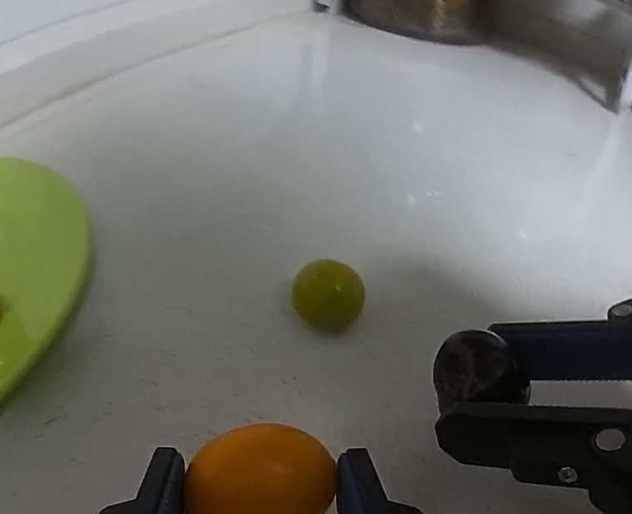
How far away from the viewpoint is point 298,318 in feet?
0.697

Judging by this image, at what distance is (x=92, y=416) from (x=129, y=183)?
15.5 centimetres

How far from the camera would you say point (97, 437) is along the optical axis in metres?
0.159

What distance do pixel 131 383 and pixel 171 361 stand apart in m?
0.018

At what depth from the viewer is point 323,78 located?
16.81 inches

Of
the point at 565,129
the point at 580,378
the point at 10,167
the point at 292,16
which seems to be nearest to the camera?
the point at 580,378

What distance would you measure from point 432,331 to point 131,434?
0.422 feet

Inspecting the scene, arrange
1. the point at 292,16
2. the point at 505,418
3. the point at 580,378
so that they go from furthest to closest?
1. the point at 292,16
2. the point at 580,378
3. the point at 505,418

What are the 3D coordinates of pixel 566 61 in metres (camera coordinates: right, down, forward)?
(0.360, -0.289, 0.640)

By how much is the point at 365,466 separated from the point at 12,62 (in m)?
0.382

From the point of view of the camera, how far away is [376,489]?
9.8 centimetres

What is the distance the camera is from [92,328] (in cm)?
19.6

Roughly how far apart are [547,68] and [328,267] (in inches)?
21.52

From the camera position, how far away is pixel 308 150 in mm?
325

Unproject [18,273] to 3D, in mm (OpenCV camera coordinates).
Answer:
(-132, 4, 202)

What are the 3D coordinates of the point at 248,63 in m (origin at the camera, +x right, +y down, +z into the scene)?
(-0.057, -0.178, 0.446)

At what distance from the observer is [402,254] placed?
25.2cm

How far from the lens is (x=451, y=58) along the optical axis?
20.88 inches

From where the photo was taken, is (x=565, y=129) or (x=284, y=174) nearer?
(x=284, y=174)

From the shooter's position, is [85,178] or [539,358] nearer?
[539,358]

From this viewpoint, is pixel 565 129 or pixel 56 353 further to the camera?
pixel 565 129

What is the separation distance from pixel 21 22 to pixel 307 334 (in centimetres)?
33.5

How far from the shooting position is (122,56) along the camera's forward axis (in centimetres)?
41.2
